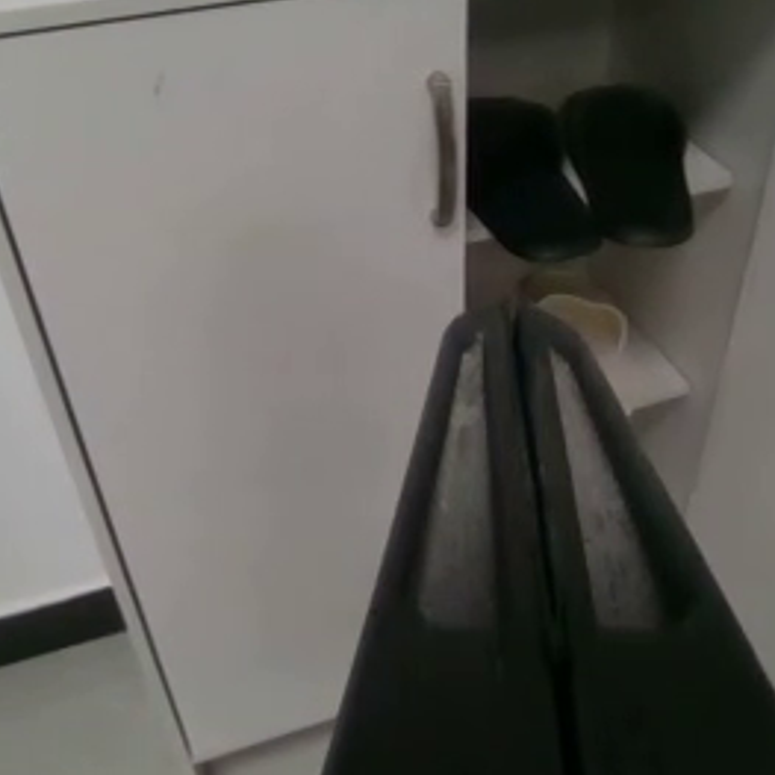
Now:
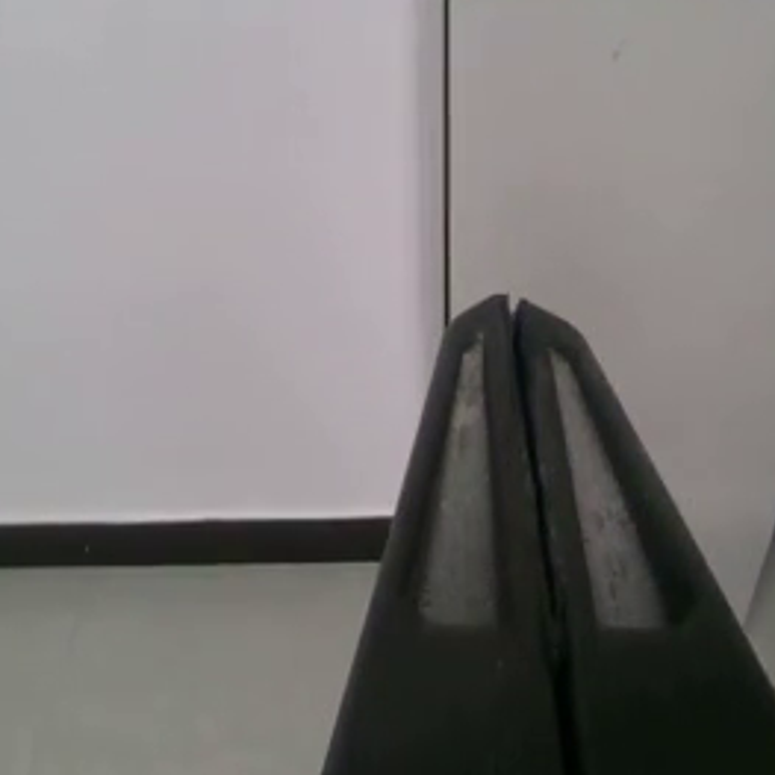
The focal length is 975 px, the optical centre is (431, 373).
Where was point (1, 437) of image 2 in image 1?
out of view
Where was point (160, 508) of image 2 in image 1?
out of view
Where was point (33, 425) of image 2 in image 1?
out of view
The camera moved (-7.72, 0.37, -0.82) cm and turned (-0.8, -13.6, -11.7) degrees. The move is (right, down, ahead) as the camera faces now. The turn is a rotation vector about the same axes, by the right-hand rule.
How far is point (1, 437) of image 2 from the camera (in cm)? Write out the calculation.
In image 1: out of view, so can't triangulate
Estimated depth ≈ 98.0 cm
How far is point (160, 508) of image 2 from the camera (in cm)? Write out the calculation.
In image 1: out of view, so can't triangulate
Estimated depth ≈ 105.2 cm
